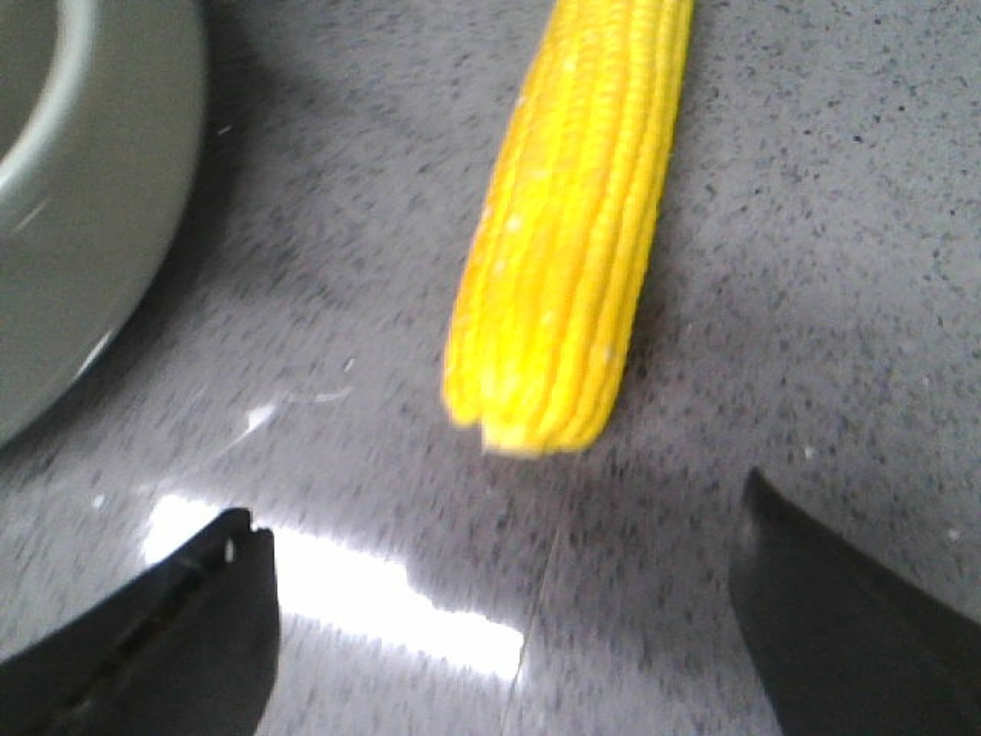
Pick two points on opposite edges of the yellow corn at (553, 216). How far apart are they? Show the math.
Real size ~ 4.8 cm
Endpoints: (486, 201), (652, 239)
Size in the image = sqrt((652 - 486)**2 + (239 - 201)**2) = 170 px
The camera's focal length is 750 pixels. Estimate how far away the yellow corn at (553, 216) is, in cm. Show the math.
Distance from the camera = focal length * real size / size in the image = 750 * 4.8 / 170 = 21.2 cm
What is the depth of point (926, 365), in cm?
23.4
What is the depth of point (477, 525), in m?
0.236
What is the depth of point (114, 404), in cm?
25.2
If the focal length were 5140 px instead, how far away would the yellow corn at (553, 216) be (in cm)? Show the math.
Distance from the camera = focal length * real size / size in the image = 5140 * 4.8 / 170 = 145.1 cm
